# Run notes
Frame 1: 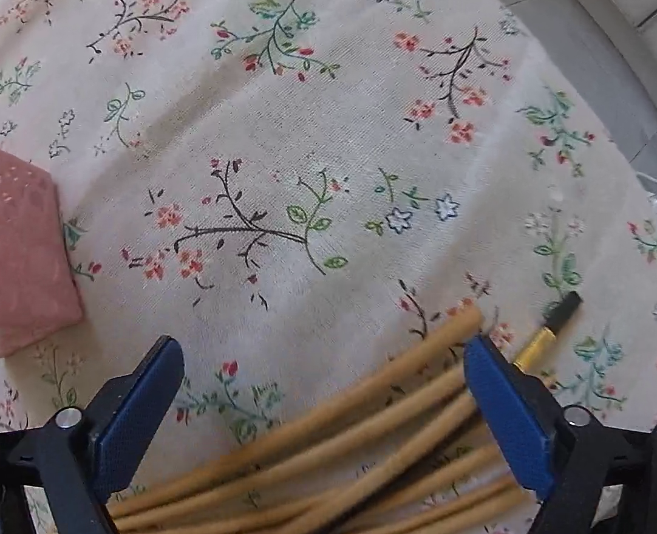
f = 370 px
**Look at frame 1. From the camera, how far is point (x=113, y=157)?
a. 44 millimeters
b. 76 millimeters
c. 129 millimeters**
c.

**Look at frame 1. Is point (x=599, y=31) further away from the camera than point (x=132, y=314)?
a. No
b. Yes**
b.

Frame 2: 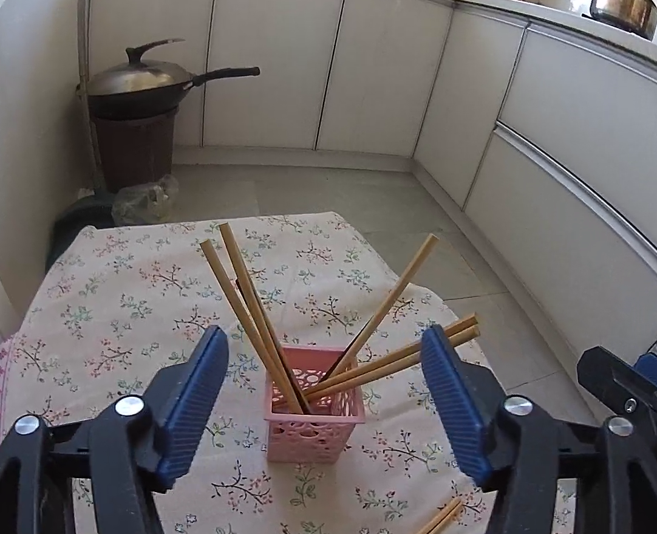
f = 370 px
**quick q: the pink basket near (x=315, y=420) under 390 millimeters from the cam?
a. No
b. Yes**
b.

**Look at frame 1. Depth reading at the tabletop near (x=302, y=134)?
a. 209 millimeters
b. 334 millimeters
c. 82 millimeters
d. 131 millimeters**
d.

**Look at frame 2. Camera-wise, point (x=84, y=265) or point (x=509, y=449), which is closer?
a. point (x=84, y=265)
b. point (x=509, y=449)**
b.

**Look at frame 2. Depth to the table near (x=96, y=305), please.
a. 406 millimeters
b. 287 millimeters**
a.

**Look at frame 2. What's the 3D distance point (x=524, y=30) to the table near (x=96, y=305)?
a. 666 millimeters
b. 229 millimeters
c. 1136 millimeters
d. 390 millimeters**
c.

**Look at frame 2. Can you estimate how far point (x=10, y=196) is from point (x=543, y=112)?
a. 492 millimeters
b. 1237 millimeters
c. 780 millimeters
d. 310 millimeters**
b.

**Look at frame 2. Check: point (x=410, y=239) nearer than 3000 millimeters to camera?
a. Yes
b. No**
a.

